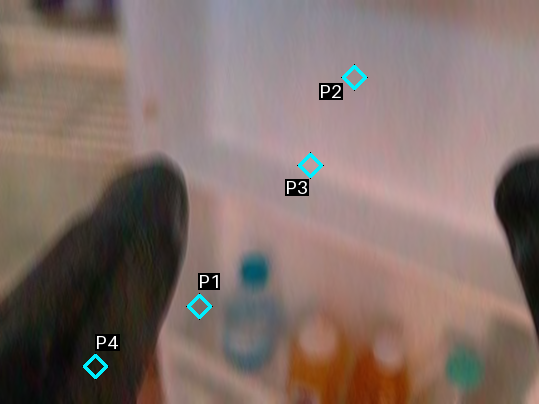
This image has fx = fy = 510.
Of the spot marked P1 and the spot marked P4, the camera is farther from the spot marked P1.
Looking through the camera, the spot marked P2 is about 340 mm away.
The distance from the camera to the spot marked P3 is 400 mm.
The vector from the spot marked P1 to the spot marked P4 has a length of 487 mm.
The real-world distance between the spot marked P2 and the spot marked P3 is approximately 86 mm.
